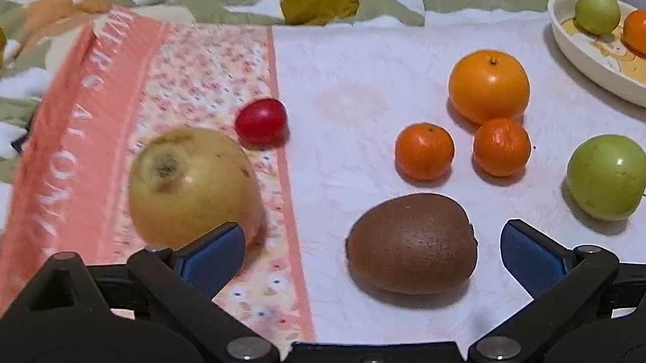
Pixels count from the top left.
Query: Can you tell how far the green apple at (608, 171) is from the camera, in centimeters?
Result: Roughly 22.4 centimeters from the viewpoint.
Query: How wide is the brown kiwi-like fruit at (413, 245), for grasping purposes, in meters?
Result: Best guess: 0.063 meters.
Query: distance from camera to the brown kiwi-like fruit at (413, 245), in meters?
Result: Roughly 0.189 meters from the viewpoint.
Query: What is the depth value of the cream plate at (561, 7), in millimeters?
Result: The cream plate at (561, 7) sits about 421 millimeters away.
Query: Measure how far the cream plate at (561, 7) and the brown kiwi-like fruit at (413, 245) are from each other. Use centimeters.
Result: About 35.3 centimeters.
